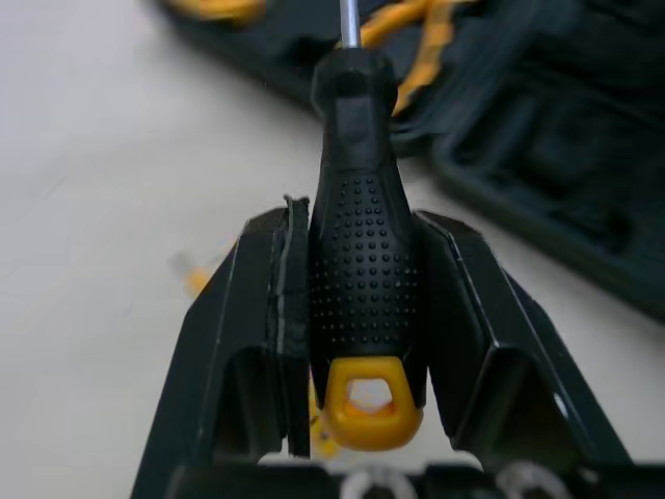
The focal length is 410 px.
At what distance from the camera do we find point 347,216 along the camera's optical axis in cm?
8.3

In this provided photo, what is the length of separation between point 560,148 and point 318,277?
0.19 metres

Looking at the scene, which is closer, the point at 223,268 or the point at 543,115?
the point at 223,268

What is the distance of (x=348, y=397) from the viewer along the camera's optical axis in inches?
2.89

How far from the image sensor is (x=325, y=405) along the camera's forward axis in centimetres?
7.4

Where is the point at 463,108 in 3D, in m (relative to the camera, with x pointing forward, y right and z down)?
(0.226, 0.073, -0.078)

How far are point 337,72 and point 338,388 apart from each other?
69 mm

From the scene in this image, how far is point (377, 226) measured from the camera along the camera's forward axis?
80 mm

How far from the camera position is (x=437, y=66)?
0.24m

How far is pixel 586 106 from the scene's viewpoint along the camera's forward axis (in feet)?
0.73

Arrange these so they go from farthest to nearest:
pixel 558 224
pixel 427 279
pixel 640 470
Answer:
pixel 558 224, pixel 427 279, pixel 640 470

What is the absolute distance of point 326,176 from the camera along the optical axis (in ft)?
0.29

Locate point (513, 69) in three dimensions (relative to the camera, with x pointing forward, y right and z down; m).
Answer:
(0.233, 0.104, -0.103)

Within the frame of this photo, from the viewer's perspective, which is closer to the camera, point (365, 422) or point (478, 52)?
point (365, 422)

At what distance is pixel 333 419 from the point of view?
0.07 meters

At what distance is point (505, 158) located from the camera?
0.21 m

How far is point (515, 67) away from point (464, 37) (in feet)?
0.12

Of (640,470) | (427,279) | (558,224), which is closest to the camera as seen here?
(640,470)

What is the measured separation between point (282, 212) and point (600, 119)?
0.21 m

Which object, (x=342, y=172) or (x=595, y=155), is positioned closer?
(x=342, y=172)

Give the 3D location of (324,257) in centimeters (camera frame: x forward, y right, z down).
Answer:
(8.0, -0.2, 0.2)

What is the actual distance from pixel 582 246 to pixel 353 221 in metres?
0.16

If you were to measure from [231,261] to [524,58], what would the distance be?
0.785 ft
